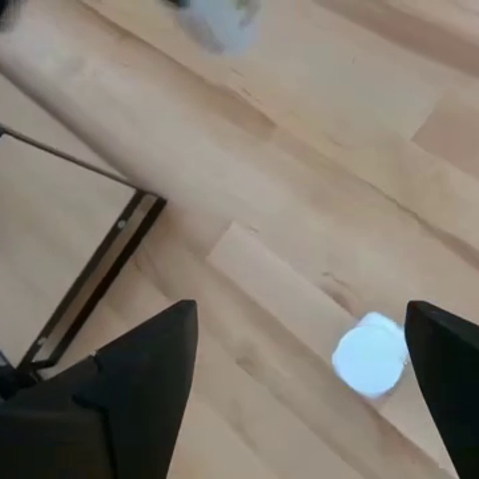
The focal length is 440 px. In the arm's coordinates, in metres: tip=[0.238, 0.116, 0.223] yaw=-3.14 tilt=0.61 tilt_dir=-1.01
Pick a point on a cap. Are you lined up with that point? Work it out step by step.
Cap: at (370, 354)
Spot straight below the gripper: (380, 313)
Error right in the image: about -0.004 m
Error up in the image: about -0.024 m
Image right, in the arm's axes = (cos(yaw), sin(yaw)) = (cos(-3.14), sin(-3.14)) = (-1.000, -0.002)
Image up, in the arm's axes = (-sin(yaw), cos(yaw)) = (0.002, -1.000)
Move = error right * image right + error up * image up = -0.004 * (-1.000, -0.002) + (-0.024) * (0.002, -1.000) = (0.004, 0.024) m
New position = tip + move = (0.238, 0.116) + (0.004, 0.024) = (0.242, 0.140) m
Distance to move = sqrt(0.004^2 + 0.024^2) = 0.024 m
Lined up (within 0.02 m)? 0.024 >= 0.02, so no
